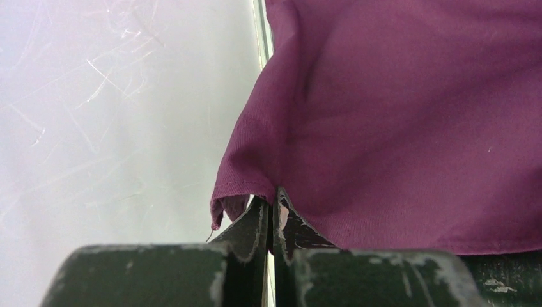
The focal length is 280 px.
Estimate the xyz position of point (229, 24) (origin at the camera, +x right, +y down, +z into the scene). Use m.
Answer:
(-0.069, -0.195, 0.414)

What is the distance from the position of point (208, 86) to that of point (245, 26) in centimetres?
12.9

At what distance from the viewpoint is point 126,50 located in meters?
0.301

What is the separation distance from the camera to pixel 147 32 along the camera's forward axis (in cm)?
31.9

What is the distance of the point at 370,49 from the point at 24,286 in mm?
365

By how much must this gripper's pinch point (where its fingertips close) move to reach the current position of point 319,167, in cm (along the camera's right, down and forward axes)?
(4.2, -0.6, 10.1)

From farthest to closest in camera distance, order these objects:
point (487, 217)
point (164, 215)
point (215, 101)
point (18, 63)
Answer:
point (215, 101), point (164, 215), point (18, 63), point (487, 217)

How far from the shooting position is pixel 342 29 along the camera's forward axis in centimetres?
24.3

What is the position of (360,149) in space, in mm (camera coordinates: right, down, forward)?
(77, -5, 249)

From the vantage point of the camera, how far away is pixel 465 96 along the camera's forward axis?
22.7 centimetres

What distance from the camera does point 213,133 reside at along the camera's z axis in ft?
1.308

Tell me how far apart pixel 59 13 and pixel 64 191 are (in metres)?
0.166

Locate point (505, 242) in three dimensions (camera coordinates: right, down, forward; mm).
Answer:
(145, 56, 172)

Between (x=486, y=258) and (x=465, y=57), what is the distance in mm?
155

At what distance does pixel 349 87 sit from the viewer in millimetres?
246

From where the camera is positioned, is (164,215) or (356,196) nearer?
(356,196)

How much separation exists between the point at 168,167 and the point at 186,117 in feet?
0.229

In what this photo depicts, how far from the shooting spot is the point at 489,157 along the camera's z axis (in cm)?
21.5

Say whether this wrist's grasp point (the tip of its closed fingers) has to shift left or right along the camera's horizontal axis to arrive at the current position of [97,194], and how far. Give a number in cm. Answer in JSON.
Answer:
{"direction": "left", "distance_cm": 18.1}

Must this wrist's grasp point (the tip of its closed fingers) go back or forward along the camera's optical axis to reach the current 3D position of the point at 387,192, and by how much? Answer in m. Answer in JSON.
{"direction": "forward", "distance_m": 0.090}

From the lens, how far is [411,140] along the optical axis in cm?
23.9

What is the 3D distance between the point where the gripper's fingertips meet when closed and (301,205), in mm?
101

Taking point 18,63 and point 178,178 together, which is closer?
point 18,63

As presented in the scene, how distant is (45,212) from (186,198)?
15.0 centimetres

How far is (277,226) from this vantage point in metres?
0.090

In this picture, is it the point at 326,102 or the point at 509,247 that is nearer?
the point at 509,247

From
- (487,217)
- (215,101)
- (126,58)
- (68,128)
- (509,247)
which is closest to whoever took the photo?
(509,247)
